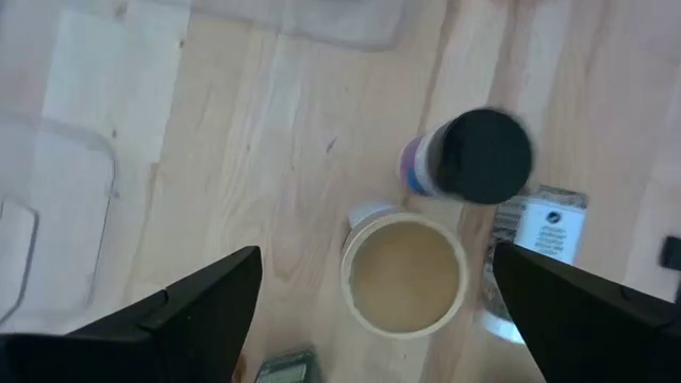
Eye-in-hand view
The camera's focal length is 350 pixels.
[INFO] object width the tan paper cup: 0.056 m
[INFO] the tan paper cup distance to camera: 0.152 m
